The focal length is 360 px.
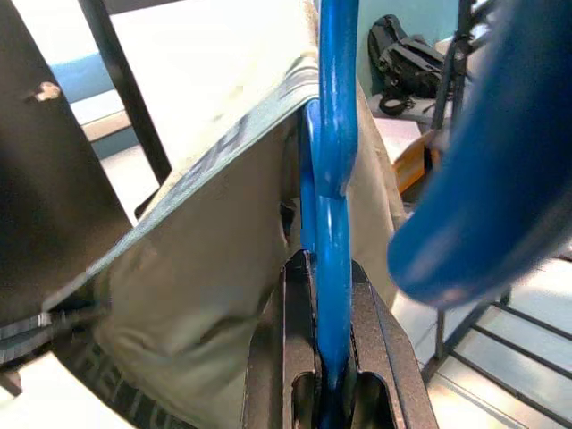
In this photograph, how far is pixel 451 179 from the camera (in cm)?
7.9

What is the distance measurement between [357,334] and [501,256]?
0.035 metres

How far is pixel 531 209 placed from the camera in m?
0.069

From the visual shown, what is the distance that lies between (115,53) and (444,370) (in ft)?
3.905

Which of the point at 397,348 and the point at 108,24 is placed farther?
the point at 108,24

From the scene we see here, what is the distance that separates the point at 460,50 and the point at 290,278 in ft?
1.856

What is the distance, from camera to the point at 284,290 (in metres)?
0.081

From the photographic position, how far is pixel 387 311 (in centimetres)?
8.3

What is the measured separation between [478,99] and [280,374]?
0.063 meters

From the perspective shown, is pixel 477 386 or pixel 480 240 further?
pixel 477 386

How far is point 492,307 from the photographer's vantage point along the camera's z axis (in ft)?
3.209

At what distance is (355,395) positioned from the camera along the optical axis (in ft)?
0.217

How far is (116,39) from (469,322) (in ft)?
3.902

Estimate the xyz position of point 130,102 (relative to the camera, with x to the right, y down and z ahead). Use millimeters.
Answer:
(-455, -319, 1062)

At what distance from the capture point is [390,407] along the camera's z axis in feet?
0.199

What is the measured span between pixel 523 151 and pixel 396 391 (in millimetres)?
48

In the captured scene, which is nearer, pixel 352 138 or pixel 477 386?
pixel 352 138

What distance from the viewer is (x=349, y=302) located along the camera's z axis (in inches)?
2.82

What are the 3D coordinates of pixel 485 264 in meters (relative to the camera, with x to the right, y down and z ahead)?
(0.044, 0.012, 0.079)

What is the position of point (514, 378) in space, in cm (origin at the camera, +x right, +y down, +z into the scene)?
(53.2, 38.9, 84.2)

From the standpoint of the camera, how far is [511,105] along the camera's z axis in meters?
0.064
